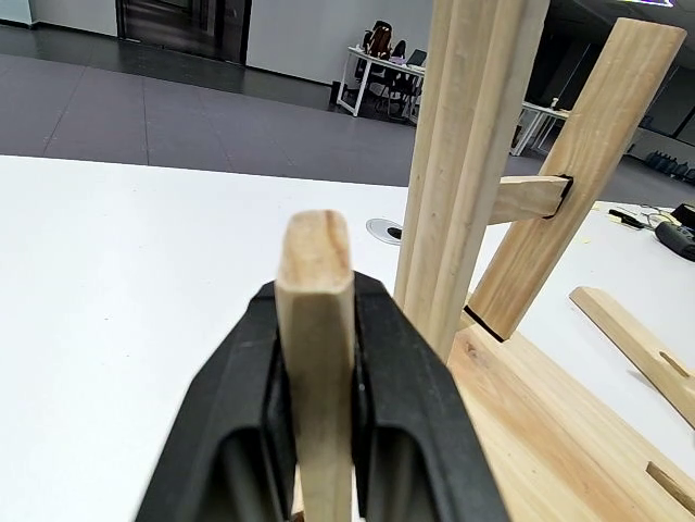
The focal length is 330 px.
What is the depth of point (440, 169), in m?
0.140
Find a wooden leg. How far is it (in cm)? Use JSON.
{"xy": [479, 81], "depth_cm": 11.8}
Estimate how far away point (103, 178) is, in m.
0.341
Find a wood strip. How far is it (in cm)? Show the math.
Location: (635, 59)
Endpoints: (547, 160), (600, 188)
Size in pixels = sqrt((600 - 547)^2 + (188 - 160)^2) = 60 px
True size ≈ 3.8 cm
Distance from the camera = focal length * true size / size in pixels = 330 * 3.8 / 60 = 20.9 cm
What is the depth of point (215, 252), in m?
0.296
